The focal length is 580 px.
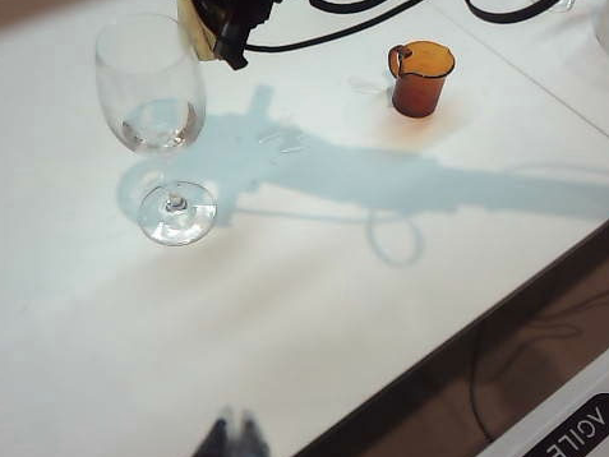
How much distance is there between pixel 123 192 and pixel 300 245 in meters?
0.185

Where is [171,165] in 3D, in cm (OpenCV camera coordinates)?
(-13.7, -6.5, 59.1)

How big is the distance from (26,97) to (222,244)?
0.294 m

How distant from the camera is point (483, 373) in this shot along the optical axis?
0.912m

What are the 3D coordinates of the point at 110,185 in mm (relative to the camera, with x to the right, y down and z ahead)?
(-194, -43, 573)

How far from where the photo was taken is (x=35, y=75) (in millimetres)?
651

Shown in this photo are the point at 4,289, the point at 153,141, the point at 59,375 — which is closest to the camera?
the point at 153,141

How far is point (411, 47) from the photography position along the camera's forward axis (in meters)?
0.624

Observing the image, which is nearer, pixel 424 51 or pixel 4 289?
pixel 4 289

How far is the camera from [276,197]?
57.6 cm

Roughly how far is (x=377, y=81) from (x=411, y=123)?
0.243ft

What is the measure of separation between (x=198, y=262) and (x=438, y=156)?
27.7 cm

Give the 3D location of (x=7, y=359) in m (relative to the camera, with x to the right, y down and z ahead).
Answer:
(-0.242, 0.106, 0.471)

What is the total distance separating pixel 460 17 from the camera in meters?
0.751

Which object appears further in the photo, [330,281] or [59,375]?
[330,281]

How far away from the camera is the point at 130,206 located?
56.1 cm

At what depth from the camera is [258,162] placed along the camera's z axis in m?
0.599

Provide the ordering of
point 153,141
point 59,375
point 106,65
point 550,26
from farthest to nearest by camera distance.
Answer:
point 550,26 > point 59,375 > point 153,141 > point 106,65

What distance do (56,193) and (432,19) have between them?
0.505 metres

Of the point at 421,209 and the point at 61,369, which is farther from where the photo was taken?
the point at 421,209

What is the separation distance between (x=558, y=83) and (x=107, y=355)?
1.896ft

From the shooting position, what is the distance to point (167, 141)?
439 mm

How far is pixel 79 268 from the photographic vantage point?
0.520 meters
